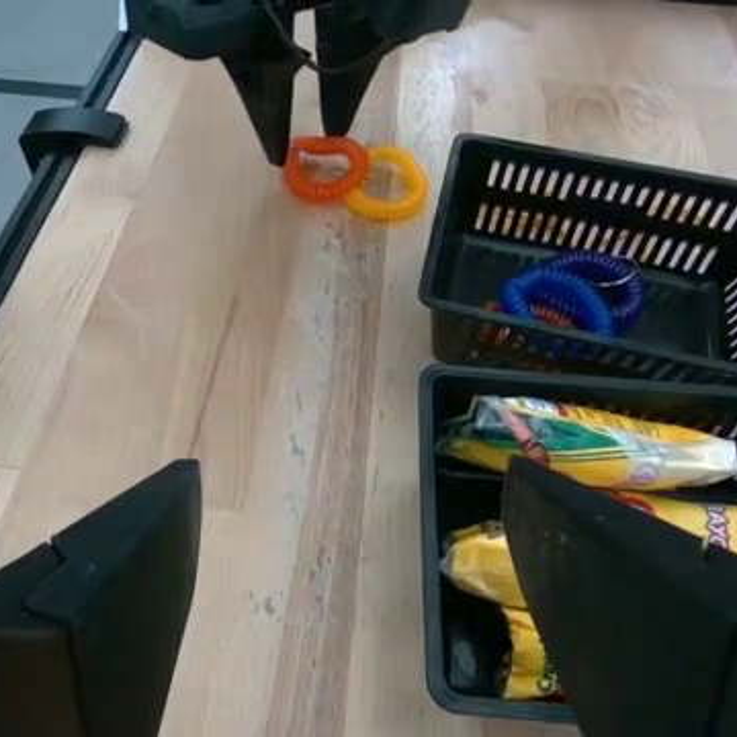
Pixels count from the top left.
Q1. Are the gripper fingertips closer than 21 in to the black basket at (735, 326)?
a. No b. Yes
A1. b

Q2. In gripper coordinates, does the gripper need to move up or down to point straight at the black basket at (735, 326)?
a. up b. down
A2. b

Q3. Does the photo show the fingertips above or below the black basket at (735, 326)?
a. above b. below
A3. b

